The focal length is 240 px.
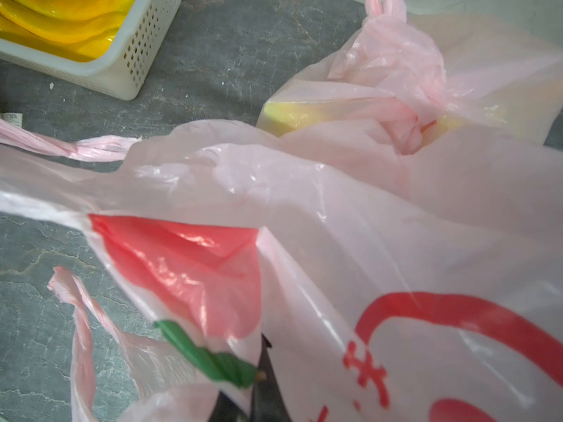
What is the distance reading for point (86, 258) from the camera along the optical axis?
11.07 inches

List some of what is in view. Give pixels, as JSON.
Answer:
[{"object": "bag", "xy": [330, 218]}]

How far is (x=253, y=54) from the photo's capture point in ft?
1.186

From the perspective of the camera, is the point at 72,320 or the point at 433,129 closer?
the point at 433,129

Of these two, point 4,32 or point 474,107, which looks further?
point 4,32

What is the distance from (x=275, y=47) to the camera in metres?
0.367

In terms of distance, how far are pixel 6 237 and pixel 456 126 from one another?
0.518 meters

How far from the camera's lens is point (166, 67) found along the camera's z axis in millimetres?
342

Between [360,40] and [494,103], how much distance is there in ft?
0.364

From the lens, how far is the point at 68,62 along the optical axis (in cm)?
21.9

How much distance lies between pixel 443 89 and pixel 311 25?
0.904 ft

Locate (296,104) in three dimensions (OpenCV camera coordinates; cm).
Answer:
(1.1, -8.2, 19.8)

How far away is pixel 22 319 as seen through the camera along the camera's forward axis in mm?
259

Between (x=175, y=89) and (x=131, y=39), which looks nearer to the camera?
(x=131, y=39)

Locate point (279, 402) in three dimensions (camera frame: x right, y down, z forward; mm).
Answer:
(-1, 47, 63)

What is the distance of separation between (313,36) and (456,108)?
10.45 inches

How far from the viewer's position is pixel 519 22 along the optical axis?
39.1 centimetres

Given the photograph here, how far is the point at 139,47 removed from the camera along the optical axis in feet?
0.889
